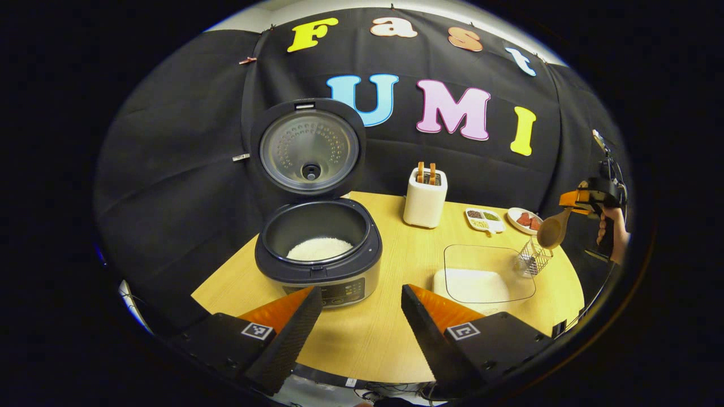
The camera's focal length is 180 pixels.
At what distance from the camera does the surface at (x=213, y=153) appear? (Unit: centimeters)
61.8
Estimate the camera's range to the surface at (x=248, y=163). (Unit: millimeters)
836
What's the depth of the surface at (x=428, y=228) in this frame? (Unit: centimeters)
56.7
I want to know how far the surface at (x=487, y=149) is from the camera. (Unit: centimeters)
63.8
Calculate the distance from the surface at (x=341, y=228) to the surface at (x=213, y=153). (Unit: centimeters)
79.0
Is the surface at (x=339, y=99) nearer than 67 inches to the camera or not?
yes
